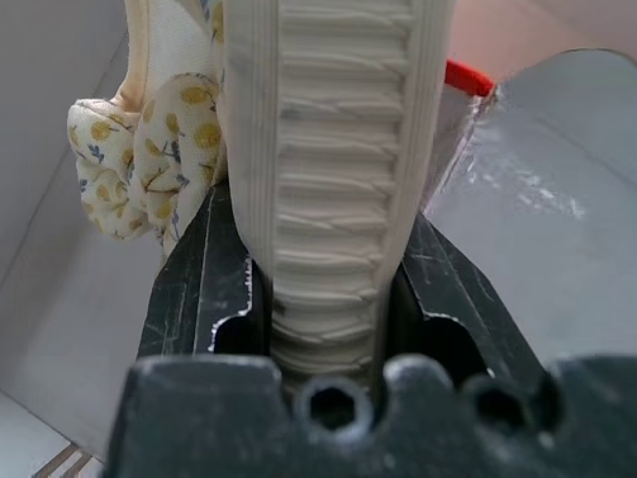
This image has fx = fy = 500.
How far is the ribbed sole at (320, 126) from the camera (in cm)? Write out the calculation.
Physical size ≈ 2.4 cm
Opposite edges: (224, 125), (433, 128)
Size in pixels = sqrt((433 - 224)^2 + (128 - 125)^2) = 209 px
Distance from the camera = focal length * physical size / size in pixels = 500 * 2.4 / 209 = 5.7 cm
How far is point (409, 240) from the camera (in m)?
0.068
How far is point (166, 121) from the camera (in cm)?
9.4
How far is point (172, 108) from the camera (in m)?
0.091
